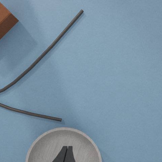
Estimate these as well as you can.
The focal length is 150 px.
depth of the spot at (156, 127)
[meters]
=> Its depth is about 0.219 meters.
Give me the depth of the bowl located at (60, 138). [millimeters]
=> It's about 215 millimeters away.
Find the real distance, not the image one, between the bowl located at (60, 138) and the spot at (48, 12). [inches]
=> It's about 7.2 inches.
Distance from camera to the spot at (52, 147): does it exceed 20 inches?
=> No
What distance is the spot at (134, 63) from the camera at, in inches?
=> Roughly 8.5 inches from the viewpoint.
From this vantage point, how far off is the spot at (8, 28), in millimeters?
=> Around 210 millimeters.
